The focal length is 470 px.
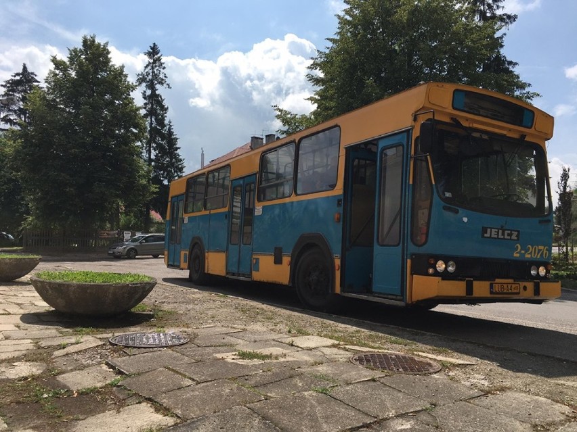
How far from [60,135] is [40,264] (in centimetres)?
1214

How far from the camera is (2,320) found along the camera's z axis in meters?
6.41

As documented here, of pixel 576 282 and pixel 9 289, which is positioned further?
pixel 576 282

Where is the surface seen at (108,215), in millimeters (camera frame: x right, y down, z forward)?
(-12874, -48, 33406)

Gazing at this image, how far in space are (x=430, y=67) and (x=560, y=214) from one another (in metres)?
9.09

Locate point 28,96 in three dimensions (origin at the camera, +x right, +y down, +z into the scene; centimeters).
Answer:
(-1735, -799, 3109)

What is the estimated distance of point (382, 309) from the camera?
29.6 feet

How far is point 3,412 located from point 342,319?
5.24m

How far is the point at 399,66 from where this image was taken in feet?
63.0

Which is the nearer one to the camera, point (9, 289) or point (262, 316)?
point (262, 316)

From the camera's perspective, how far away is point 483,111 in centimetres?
667

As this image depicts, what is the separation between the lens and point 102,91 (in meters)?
32.5

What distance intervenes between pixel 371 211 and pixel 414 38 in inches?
583

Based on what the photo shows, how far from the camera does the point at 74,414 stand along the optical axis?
3.17 m

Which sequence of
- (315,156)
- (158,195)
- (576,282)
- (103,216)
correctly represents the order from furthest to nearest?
(158,195)
(103,216)
(576,282)
(315,156)

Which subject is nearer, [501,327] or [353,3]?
[501,327]

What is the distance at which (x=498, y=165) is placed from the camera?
6.63 meters

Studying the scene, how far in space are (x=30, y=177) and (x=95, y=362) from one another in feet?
98.2

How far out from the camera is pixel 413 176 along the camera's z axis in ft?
20.8

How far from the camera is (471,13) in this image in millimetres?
22406

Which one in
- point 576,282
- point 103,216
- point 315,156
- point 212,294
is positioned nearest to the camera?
point 315,156

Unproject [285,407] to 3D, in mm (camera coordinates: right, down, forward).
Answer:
(-21, 1318, 3209)

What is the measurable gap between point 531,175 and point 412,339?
10.2 feet
